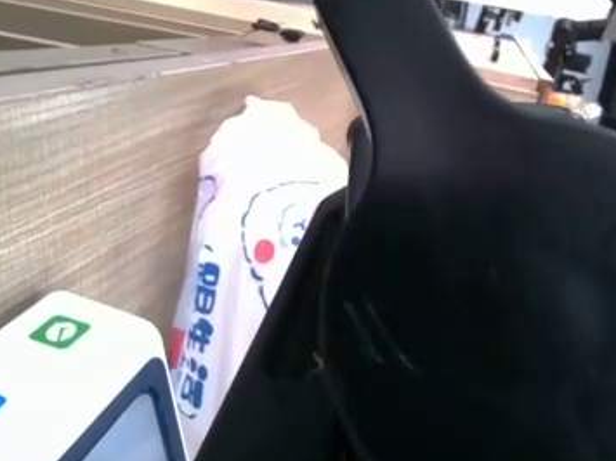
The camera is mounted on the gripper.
The distance between the lens and the scanner at (33, 428) is 20.8 centimetres.
Measured point to point, the packet at (252, 246) and the scanner at (33, 428) are 16.1 centimetres apart.
Seen from the camera, the packet at (252, 246) lies at a depth of 34.5 centimetres.
Looking through the camera, pixel (162, 137) is about 34.0 centimetres away.
